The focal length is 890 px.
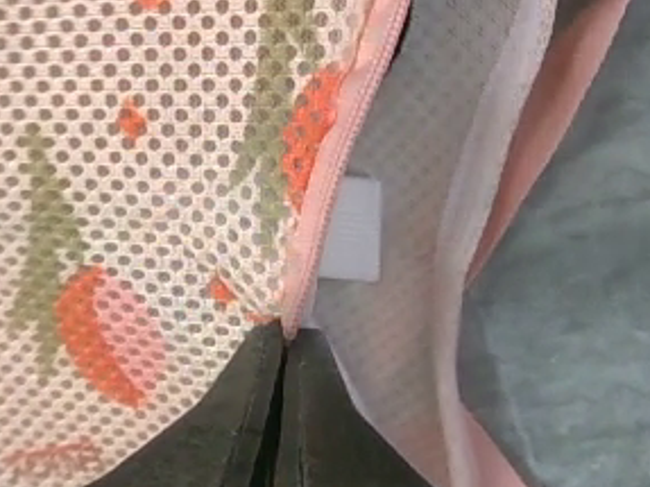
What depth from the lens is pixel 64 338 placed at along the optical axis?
163mm

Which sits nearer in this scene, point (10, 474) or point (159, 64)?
point (159, 64)

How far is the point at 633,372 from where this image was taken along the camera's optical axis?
0.188 metres

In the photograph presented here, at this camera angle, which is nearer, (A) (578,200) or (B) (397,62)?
(B) (397,62)

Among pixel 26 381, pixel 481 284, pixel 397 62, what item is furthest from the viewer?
pixel 481 284

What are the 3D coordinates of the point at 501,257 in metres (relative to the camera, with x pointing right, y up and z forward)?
(0.037, -0.003, 0.189)

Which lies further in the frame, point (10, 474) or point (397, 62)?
point (10, 474)

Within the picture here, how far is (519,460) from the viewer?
7.90 inches

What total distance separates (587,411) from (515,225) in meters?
0.044

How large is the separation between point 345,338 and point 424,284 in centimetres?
1.8

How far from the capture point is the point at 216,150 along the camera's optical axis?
5.62 inches

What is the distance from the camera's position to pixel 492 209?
165mm

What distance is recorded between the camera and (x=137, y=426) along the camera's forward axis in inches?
6.45

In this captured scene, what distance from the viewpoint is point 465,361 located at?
0.198 meters

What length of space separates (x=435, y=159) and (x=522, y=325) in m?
0.058

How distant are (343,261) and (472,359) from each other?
61 millimetres

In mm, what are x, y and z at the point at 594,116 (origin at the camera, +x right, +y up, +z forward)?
(53, 25, 176)

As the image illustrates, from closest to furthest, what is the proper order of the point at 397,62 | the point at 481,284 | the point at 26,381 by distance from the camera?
the point at 397,62 → the point at 26,381 → the point at 481,284

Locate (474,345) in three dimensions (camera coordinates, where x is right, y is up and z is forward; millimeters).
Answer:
(33, -22, 196)

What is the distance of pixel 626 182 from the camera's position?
17.8cm

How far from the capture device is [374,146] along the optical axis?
0.474 feet

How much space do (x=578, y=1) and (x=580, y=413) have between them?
0.089 metres
